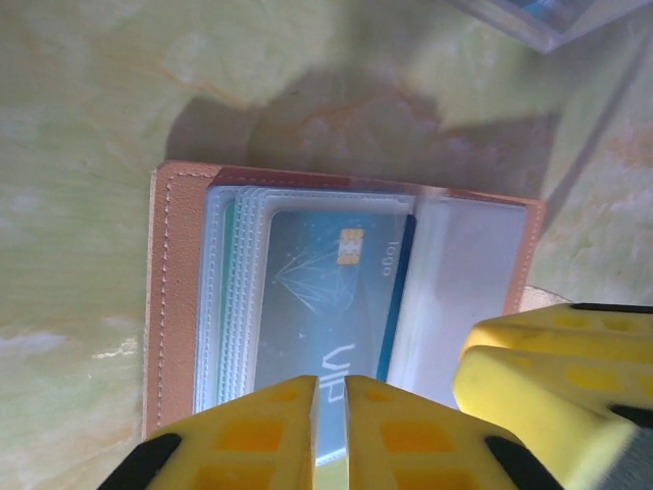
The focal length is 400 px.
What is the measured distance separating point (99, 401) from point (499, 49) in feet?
0.59

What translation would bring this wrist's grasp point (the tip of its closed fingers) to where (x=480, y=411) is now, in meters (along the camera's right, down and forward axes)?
(0.036, 0.011, 0.002)

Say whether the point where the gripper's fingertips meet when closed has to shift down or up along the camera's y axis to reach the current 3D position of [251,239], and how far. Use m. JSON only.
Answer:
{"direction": "up", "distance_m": 0.031}

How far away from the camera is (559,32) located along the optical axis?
172 mm

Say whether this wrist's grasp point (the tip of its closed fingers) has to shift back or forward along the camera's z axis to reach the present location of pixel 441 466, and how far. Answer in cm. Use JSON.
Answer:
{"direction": "back", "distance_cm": 3.7}

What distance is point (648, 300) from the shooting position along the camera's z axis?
372 millimetres

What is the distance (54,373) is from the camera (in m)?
0.10

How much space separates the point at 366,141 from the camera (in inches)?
5.16

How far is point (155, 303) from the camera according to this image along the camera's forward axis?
0.343ft

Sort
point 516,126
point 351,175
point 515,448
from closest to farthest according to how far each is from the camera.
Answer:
point 515,448, point 351,175, point 516,126

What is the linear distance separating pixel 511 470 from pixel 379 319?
82 mm

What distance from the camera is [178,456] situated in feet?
0.20

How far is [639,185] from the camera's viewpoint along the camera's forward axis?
279 mm

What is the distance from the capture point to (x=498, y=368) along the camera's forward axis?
95 mm

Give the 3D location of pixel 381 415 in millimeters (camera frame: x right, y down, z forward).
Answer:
(10, 30, 71)

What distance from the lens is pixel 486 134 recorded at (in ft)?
0.54

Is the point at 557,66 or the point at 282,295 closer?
the point at 282,295

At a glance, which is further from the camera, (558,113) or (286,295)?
(558,113)

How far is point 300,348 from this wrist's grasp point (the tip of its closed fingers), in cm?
2.6

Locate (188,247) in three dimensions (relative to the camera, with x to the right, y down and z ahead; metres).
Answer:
(-0.036, 0.001, 0.104)

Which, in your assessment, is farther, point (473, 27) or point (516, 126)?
point (516, 126)

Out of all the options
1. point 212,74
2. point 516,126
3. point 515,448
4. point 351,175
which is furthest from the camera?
point 516,126

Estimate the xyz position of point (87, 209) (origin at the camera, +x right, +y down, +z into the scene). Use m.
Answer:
(-0.054, -0.008, 0.090)

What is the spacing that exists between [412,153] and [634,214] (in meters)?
0.24

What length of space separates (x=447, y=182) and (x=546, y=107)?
73 millimetres

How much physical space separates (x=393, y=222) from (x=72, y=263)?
88 mm

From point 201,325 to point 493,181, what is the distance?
0.453ft
